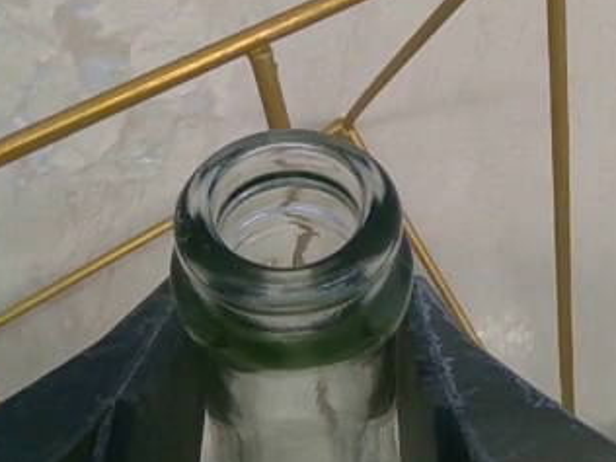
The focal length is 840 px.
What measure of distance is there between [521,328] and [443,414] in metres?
0.329

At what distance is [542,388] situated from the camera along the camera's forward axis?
400mm

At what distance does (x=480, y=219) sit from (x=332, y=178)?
0.314 meters

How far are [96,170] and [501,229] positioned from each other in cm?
19.3

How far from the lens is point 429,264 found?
38.0cm

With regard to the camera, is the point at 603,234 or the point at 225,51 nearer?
the point at 225,51

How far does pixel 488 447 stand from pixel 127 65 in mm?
337

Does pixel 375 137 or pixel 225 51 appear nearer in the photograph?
pixel 225 51

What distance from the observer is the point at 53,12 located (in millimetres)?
381

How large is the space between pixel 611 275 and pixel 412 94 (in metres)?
0.135

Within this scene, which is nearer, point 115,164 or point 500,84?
point 115,164

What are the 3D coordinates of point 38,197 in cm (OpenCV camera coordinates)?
(-11.6, -1.5, 36.6)

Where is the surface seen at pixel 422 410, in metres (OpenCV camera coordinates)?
(0.013, 0.020, 0.095)

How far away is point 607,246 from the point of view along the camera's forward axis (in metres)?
0.419

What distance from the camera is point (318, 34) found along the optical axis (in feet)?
1.332

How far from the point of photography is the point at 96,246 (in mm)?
368

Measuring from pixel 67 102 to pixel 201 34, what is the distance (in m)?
0.070

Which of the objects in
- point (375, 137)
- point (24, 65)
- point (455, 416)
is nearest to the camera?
point (455, 416)

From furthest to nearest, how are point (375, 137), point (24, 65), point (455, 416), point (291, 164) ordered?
point (375, 137), point (24, 65), point (291, 164), point (455, 416)

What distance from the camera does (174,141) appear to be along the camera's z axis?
1.255ft

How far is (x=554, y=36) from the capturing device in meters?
0.222

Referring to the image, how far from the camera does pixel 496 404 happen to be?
0.089m

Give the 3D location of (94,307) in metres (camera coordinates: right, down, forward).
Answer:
(-0.090, 0.032, 0.365)
